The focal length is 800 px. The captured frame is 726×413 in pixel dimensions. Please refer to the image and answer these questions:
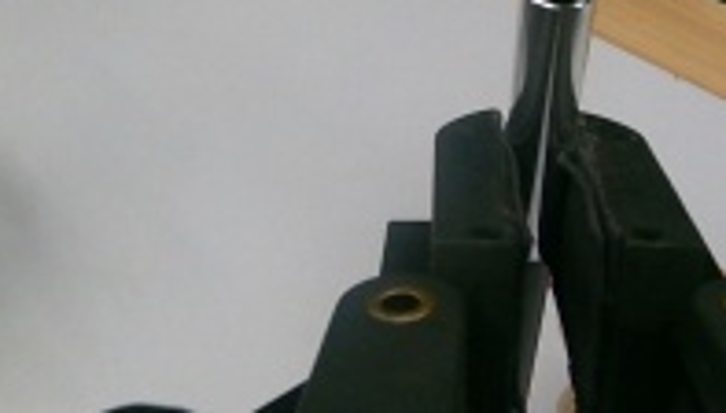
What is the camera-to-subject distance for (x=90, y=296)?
39.0 centimetres

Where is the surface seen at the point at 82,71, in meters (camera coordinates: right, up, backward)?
(-0.165, 0.081, -0.497)

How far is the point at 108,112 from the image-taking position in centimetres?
47.0

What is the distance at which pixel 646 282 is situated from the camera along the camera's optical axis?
0.074 meters

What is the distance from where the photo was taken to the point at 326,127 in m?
0.438

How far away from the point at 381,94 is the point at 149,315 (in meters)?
0.169

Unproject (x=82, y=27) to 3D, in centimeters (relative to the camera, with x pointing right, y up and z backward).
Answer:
(-17.5, 11.4, -52.4)

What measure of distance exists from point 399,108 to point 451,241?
1.192 ft

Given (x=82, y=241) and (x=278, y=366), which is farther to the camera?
(x=82, y=241)

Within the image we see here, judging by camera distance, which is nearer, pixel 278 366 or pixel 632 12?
pixel 278 366

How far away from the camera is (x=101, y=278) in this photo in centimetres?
39.6

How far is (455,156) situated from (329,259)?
288 mm

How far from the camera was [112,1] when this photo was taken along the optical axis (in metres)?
0.540

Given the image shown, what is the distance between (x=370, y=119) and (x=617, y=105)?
5.26 inches

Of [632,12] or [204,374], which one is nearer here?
[204,374]

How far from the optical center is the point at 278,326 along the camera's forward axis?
0.364m

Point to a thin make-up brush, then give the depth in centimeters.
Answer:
(554, 1), 8.3 centimeters

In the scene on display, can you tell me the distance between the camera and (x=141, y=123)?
0.460 meters
